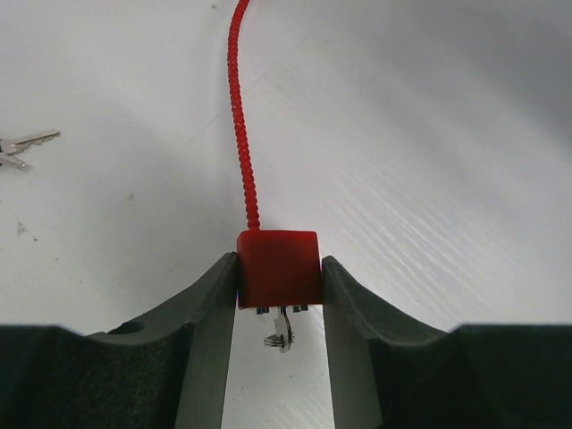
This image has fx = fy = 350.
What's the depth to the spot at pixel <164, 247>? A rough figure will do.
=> 19 cm
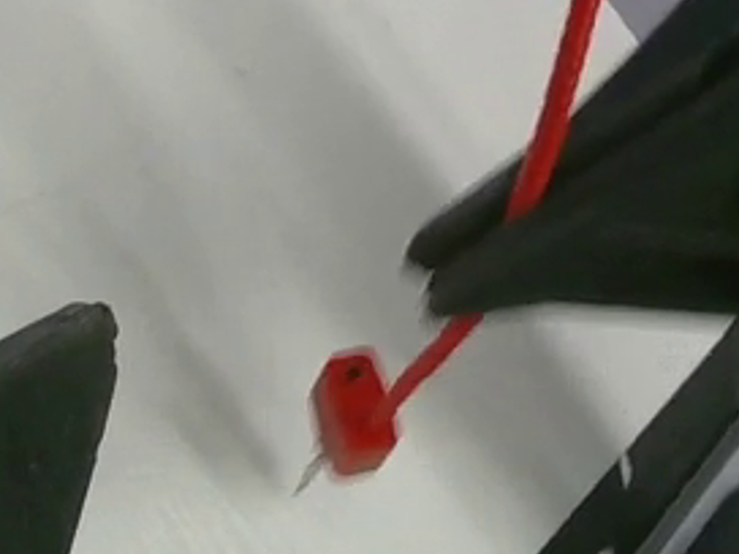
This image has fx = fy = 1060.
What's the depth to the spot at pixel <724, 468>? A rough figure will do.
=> 53 cm
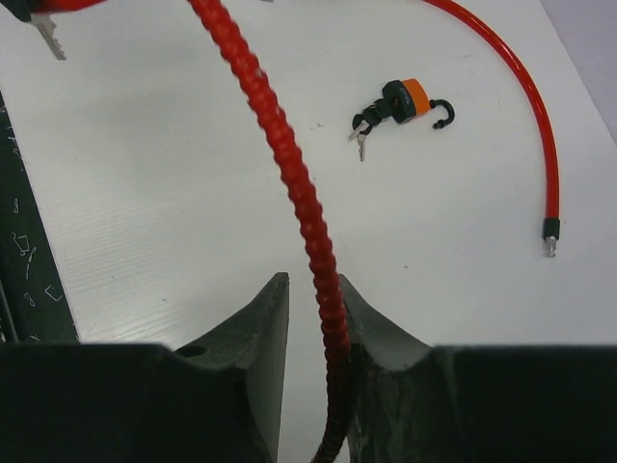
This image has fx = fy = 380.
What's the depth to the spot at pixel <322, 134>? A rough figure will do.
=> 39 cm
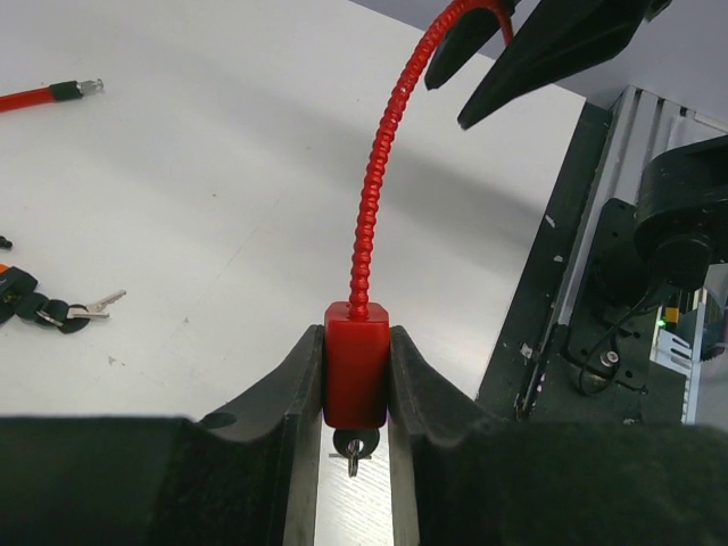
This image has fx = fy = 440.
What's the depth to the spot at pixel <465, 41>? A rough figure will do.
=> 20 cm
